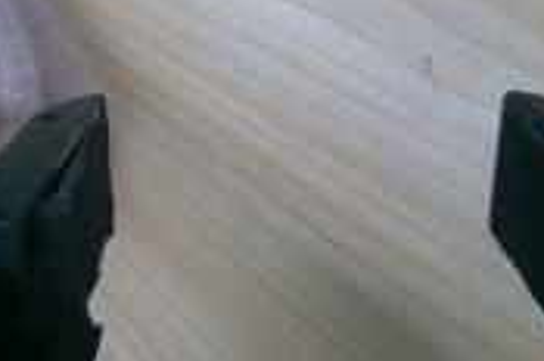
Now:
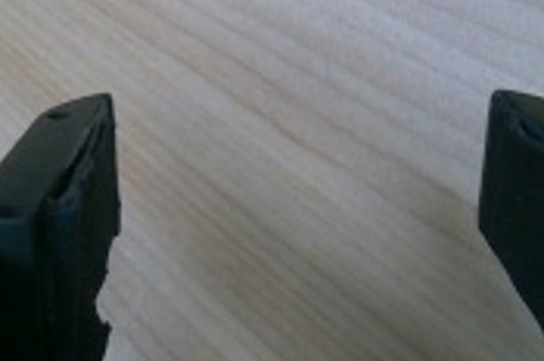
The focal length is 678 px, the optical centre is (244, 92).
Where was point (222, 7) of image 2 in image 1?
[273, 127]
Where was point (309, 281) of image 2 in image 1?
out of view
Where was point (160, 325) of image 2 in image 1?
out of view
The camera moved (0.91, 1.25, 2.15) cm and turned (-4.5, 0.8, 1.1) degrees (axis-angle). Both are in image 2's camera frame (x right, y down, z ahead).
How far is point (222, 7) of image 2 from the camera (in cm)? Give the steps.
Same point in image 1: (273, 127)
Lens distortion: small
With the camera's turn undone = (273, 127) rotated by (4.5, -0.8, -1.1) degrees = (264, 73)
Disparity in y = 73 - 7 = 66 px
Pixels from centre = 73 - 92 = -19 px
Depth = (focal length * move down - pixels from centre * move ahead) / disparity = (678 * 1.25 - (-19) * 2.15) / 66 = (847.5 - (-40.85)) / 66 = 888.35 / 66 = 13.5 cm
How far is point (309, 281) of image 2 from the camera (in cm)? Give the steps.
Same point in image 1: out of view, so can't triangulate
Depth: about 11.7 cm
